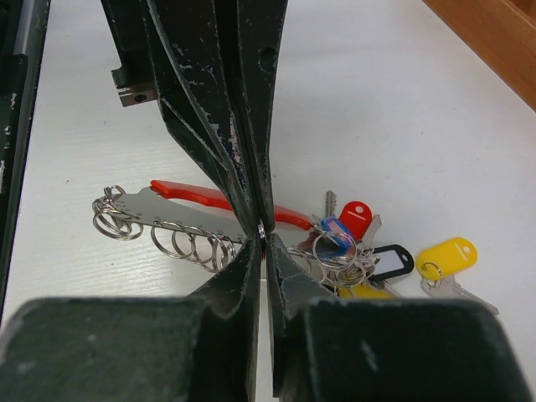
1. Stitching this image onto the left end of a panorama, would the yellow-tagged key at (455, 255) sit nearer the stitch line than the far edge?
Yes.
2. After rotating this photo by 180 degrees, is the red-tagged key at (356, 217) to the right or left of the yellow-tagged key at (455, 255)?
Right.
